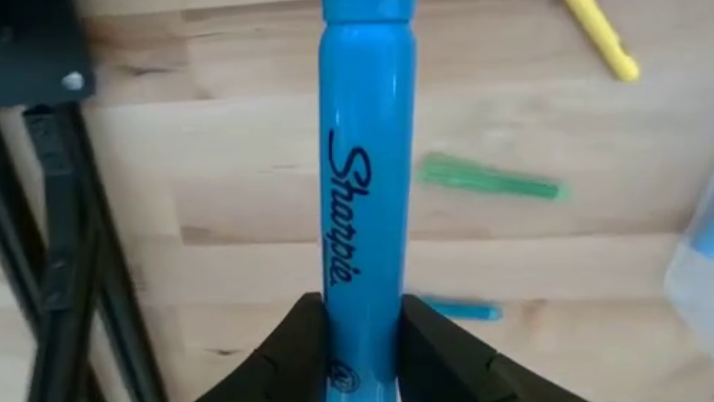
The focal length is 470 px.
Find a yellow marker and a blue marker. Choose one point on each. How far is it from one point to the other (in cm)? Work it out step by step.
Yellow marker: pixel (618, 55), depth ≈ 22.6 cm
Blue marker: pixel (369, 3), depth ≈ 7.2 cm
Offset in the image plane ≈ 14.9 cm
Depth offset = 22.6 - 7.2 = 15.4 cm
Distance = √(offset in the image plane² + depth offset²) = √(14.9² + 15.4²) = 21.4 cm
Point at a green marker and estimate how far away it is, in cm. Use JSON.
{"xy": [447, 170], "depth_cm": 26.7}
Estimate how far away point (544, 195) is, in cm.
26.9
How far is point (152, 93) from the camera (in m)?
0.257
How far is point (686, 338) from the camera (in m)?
0.312
